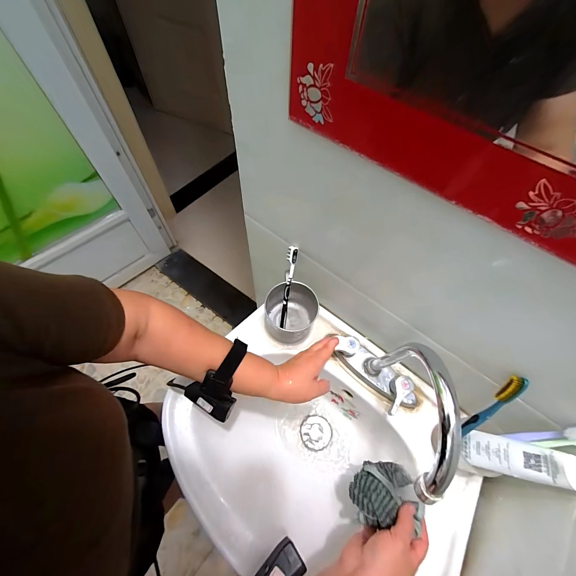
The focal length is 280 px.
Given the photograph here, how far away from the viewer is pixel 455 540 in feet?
1.324

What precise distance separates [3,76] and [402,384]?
1.161 meters

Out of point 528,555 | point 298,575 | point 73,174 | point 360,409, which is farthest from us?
point 73,174

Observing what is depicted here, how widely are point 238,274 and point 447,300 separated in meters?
1.463

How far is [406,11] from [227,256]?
1431 millimetres

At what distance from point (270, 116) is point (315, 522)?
0.618 meters

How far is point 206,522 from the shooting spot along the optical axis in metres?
0.387

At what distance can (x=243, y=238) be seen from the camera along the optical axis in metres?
1.695

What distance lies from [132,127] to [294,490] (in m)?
1.463

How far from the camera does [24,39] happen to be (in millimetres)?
707

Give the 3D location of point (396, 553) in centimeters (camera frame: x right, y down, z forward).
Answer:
(12.1, 29.4, 30.6)

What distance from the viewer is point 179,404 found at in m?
0.461

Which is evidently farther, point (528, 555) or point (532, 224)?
point (528, 555)

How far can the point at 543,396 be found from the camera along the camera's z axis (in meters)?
0.332

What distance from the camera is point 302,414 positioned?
564 mm

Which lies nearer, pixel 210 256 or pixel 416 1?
pixel 416 1

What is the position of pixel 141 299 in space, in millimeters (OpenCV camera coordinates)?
(-173, 14, 325)

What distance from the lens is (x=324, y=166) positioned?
1.039ft

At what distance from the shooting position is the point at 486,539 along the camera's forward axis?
38.6cm

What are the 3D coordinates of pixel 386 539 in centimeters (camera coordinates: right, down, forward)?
(11.3, 28.8, 31.6)

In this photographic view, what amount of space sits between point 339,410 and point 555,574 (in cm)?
32.5

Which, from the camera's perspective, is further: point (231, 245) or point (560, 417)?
point (231, 245)

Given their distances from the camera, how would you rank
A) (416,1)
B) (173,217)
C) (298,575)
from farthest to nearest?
(173,217), (416,1), (298,575)
